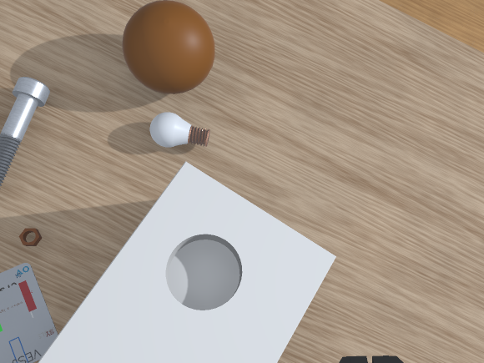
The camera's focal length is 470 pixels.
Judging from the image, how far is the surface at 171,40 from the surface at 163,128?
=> approx. 2.0 inches
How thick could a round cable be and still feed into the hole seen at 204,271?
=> approx. 1.4 inches
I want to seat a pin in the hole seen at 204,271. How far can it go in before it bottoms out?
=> approx. 0.6 inches
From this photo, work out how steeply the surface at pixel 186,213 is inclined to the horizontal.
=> approx. 0°
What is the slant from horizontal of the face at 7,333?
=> approx. 0°
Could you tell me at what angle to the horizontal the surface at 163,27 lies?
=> approx. 9°
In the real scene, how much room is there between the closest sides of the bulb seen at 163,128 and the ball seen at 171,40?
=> approx. 0.4 inches
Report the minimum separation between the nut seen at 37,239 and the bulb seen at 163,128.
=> approx. 3.4 inches
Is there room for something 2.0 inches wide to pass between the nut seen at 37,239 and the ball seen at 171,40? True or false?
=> true
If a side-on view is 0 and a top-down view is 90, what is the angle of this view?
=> approx. 73°
